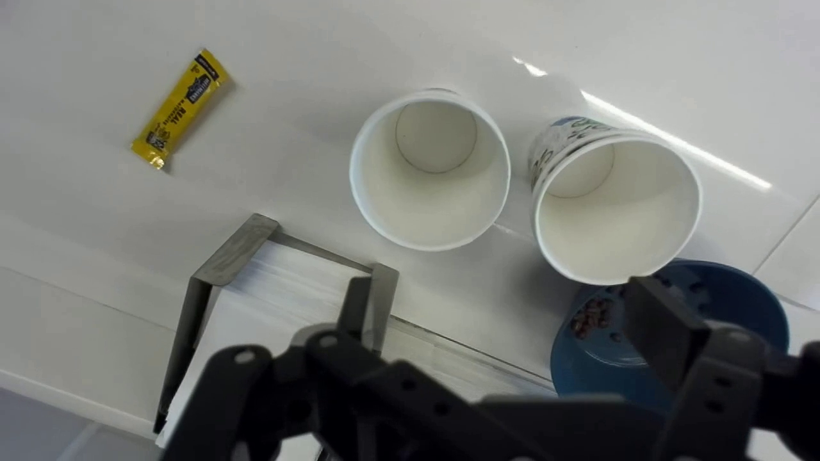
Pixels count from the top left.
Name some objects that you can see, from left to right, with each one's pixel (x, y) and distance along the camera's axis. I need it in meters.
- yellow condiment packet: [157, 140]; 0.380 m
- white paper napkin: [283, 291]; 0.357 m
- white paper cup: [430, 170]; 0.374 m
- blue plastic bowl: [604, 362]; 0.441 m
- white paper cup: [612, 205]; 0.336 m

